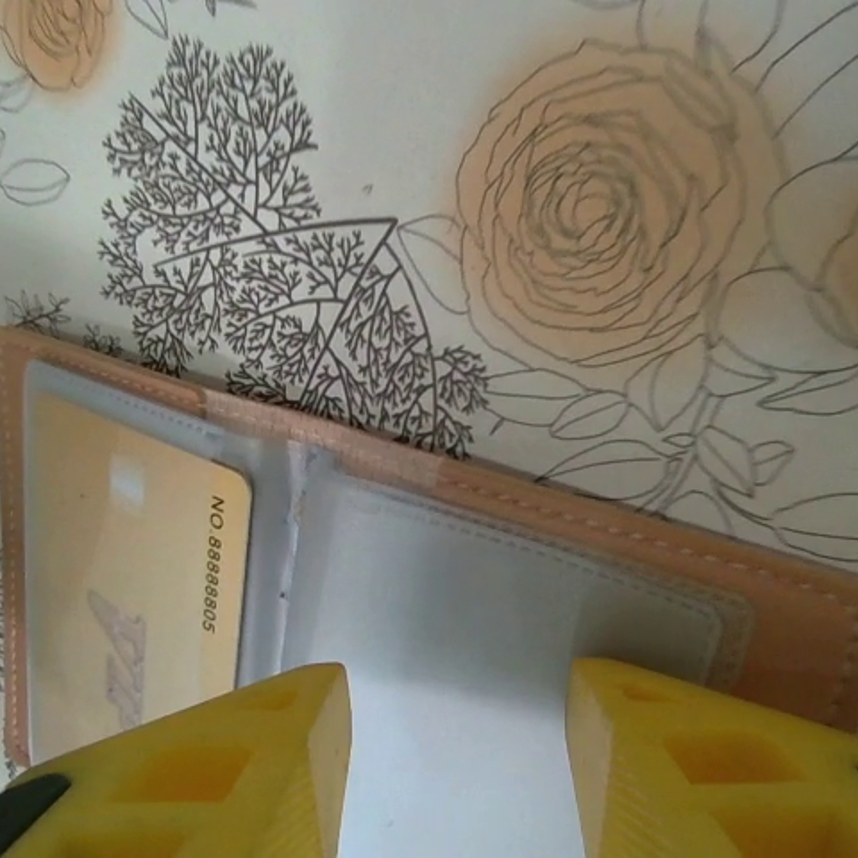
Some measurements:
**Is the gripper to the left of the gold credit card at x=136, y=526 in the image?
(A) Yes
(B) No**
B

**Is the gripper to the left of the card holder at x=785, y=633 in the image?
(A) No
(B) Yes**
B

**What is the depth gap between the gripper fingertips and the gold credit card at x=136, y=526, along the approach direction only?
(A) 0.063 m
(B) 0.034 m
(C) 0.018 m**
B

